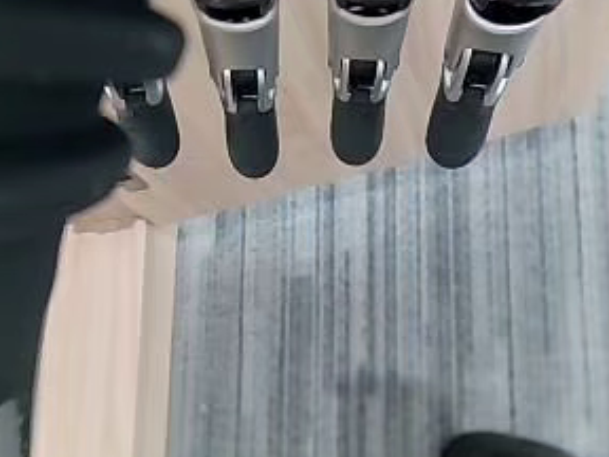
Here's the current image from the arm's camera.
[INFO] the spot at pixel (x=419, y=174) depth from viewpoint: 0.671 m
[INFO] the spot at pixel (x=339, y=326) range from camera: 0.644 m
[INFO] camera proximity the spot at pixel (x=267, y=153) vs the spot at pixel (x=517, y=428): the spot at pixel (x=267, y=153)
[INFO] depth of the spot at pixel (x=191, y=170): 0.572 m
